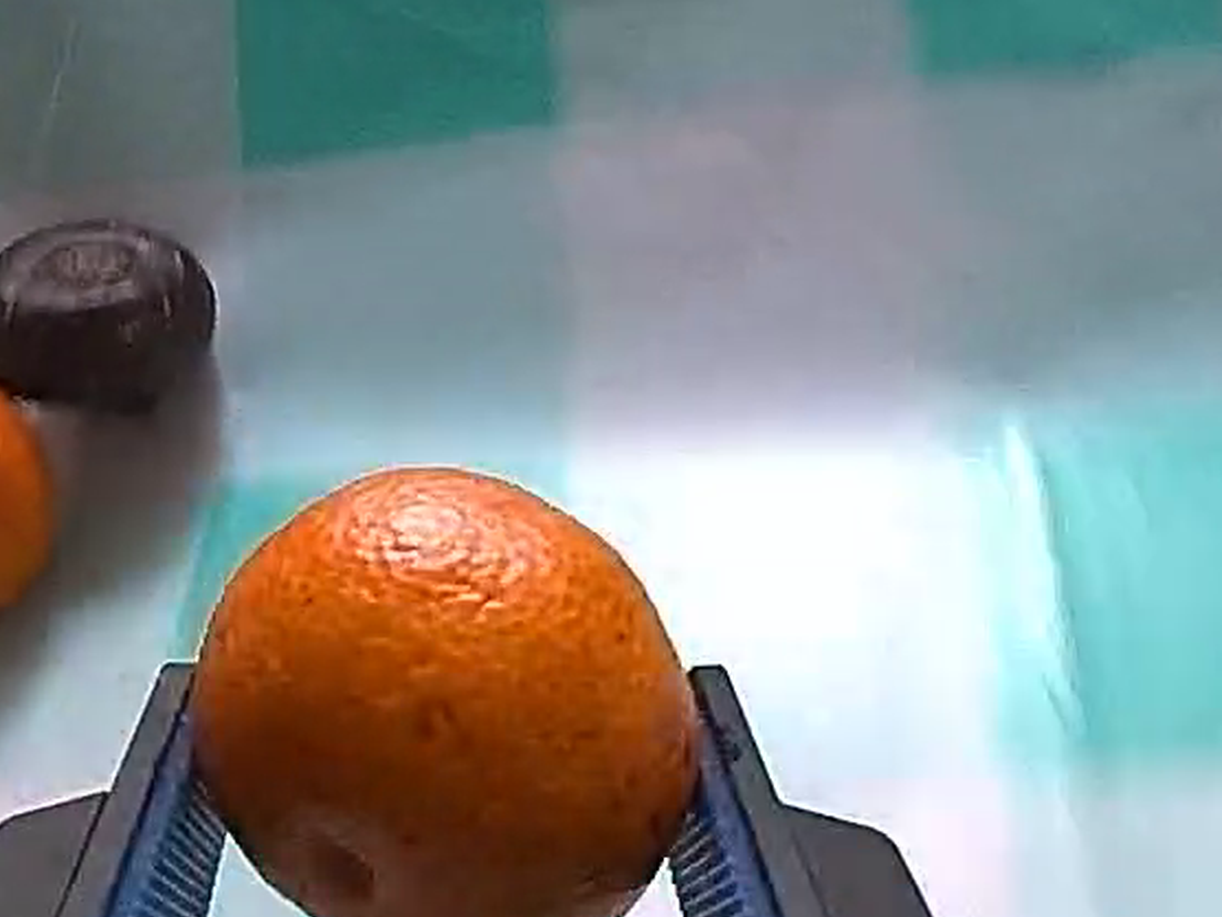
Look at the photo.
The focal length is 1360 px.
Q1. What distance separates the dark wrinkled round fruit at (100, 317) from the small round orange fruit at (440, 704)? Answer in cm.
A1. approx 12.4 cm

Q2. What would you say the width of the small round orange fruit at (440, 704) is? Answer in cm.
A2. It measures about 4.2 cm.

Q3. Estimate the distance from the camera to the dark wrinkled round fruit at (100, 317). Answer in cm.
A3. The depth is 20.7 cm.

